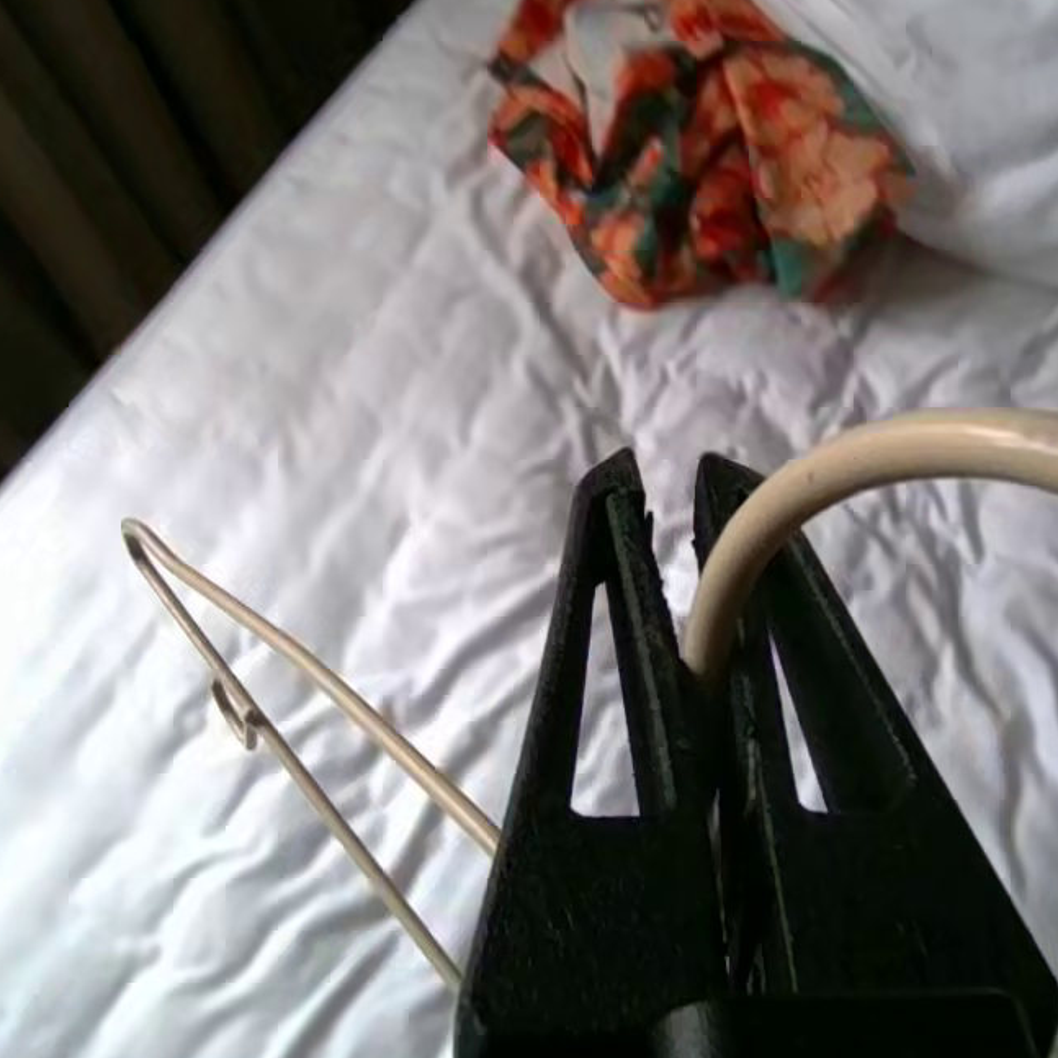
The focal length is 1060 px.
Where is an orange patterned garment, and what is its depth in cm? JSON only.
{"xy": [712, 159], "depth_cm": 76.8}
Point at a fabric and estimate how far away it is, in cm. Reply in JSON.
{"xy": [22, 895], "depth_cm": 65.2}
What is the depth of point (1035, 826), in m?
0.588
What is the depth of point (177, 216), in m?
1.585
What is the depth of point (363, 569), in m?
0.745
